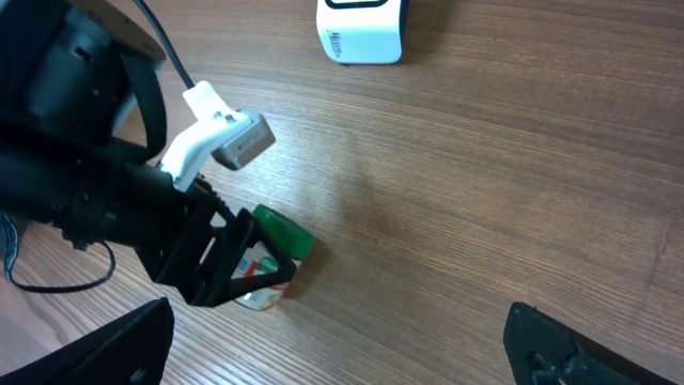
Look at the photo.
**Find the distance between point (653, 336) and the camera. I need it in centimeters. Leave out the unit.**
26.0

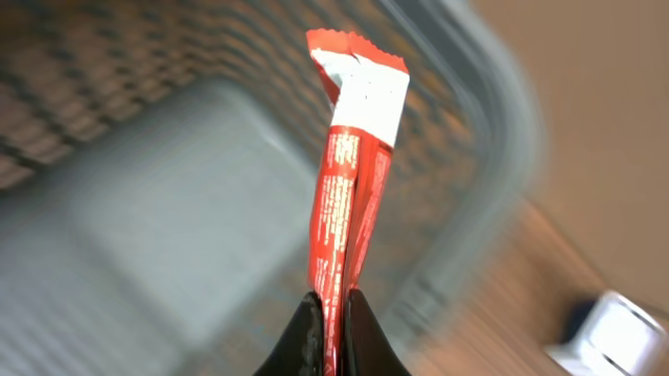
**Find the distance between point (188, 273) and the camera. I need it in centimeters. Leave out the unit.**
33.8

